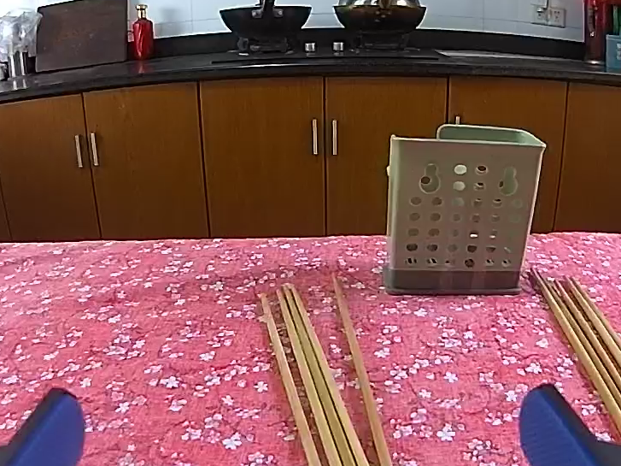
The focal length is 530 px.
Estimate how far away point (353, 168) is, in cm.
163.5
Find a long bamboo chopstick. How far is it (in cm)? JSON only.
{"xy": [287, 378], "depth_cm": 35.7}
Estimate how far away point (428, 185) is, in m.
0.436
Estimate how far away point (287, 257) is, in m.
0.548
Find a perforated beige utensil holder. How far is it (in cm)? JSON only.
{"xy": [462, 189], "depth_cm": 43.3}
